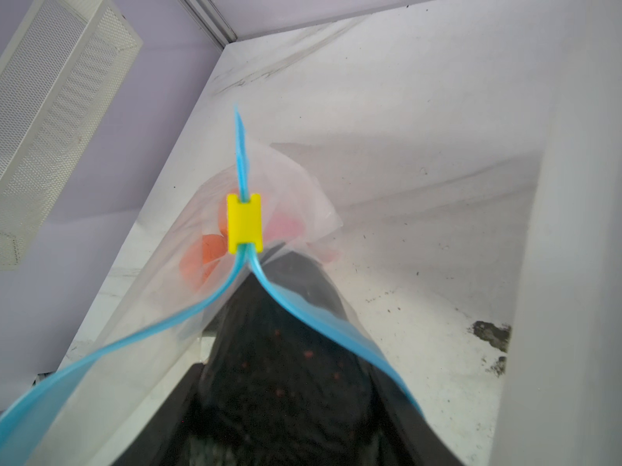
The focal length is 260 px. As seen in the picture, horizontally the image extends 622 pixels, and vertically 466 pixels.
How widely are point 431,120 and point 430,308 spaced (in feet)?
0.489

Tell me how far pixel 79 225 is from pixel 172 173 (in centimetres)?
19.2

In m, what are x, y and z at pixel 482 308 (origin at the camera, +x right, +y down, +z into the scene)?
(0.108, 0.045, 0.182)

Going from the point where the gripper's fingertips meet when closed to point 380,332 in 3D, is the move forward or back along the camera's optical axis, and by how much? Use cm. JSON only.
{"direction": "forward", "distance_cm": 10.9}

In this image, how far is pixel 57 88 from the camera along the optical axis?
0.820 ft

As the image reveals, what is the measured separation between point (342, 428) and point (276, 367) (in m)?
0.021

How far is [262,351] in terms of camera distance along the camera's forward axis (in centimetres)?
7.2

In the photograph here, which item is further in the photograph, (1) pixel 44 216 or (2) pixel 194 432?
(1) pixel 44 216

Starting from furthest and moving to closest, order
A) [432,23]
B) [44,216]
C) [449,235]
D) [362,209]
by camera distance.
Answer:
[44,216], [432,23], [362,209], [449,235]

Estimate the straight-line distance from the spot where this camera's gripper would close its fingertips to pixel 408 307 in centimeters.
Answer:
13.4

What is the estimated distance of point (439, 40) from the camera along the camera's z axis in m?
0.260

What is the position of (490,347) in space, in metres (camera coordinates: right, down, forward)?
(0.108, 0.065, 0.174)

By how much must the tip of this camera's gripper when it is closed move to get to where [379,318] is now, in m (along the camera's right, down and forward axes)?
(0.062, 0.013, 0.113)

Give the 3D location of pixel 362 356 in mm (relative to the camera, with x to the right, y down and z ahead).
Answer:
(15, 34, 81)

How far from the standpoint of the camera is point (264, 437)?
0.210 ft

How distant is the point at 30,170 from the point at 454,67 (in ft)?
1.465

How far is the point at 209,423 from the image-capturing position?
0.213ft

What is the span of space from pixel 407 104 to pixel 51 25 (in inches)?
18.60

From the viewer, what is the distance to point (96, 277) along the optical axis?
1.557 feet

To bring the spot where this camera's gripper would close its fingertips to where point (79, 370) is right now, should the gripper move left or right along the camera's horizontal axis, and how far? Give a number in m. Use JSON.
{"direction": "left", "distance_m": 0.068}

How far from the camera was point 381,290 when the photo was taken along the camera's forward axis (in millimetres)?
214

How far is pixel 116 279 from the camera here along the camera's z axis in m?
0.421

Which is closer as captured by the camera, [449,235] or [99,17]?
[449,235]

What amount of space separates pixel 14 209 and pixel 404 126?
427 mm

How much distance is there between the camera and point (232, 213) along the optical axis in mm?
87

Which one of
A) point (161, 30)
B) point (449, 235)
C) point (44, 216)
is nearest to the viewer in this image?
point (449, 235)
